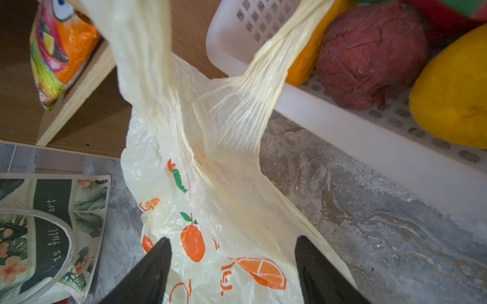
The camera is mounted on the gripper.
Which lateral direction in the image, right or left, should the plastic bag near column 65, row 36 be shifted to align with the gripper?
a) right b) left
a) right
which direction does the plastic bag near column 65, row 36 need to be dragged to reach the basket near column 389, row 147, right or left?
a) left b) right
b) right
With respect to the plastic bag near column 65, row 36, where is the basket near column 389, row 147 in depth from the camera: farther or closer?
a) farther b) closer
b) closer
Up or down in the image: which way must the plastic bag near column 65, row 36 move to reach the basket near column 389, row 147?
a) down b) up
a) down
